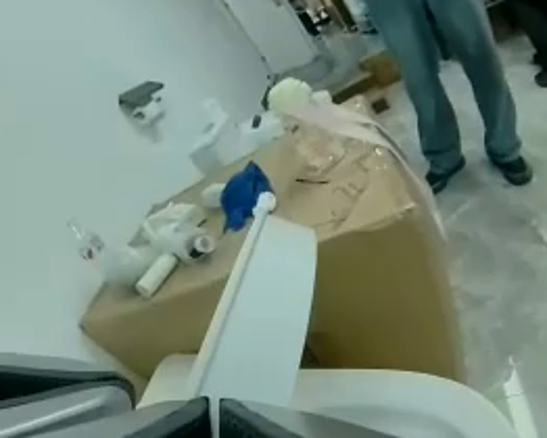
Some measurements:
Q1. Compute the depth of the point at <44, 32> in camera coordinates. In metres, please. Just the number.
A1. 0.95

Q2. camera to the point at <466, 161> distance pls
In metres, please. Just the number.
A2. 1.44

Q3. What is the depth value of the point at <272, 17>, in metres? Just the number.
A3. 3.82

